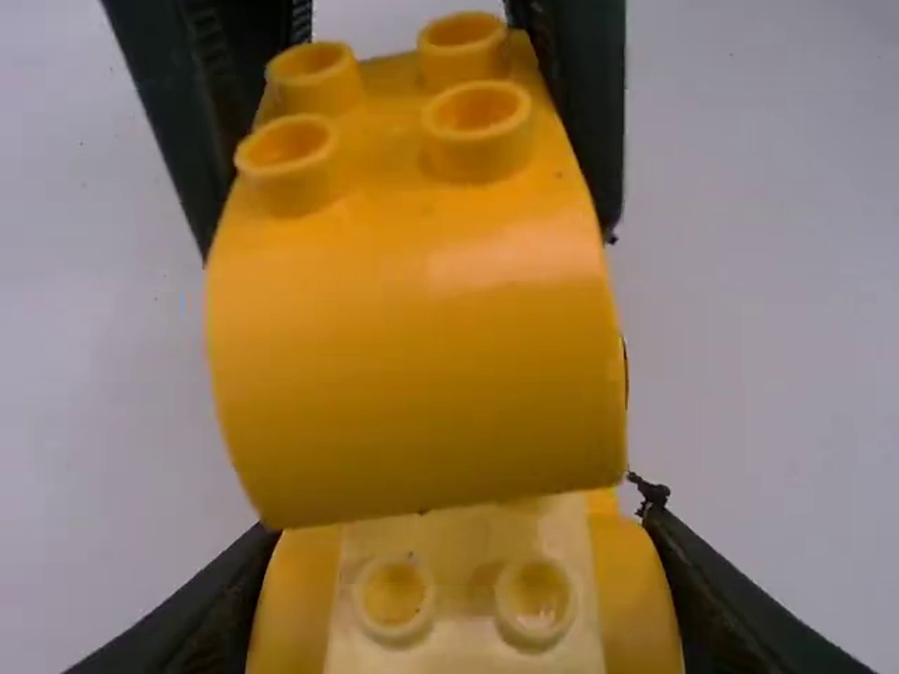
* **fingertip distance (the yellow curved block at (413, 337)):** 6 cm
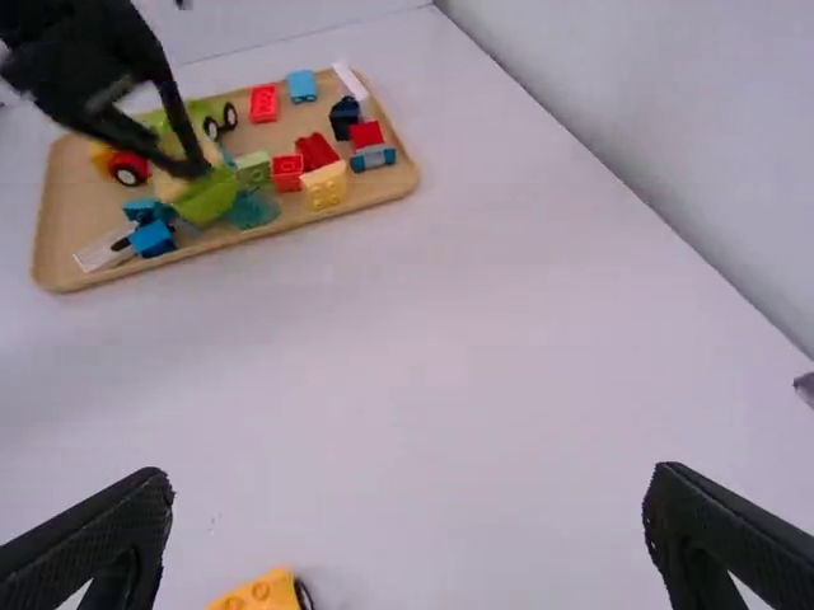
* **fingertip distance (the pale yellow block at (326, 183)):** 42 cm
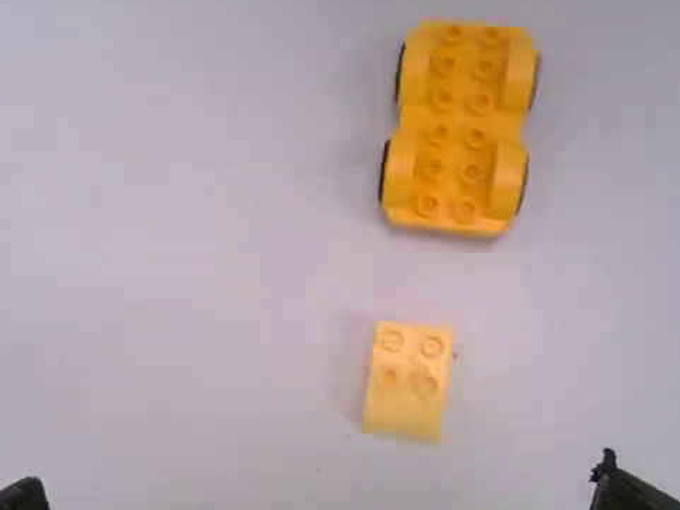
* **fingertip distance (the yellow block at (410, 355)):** 14 cm
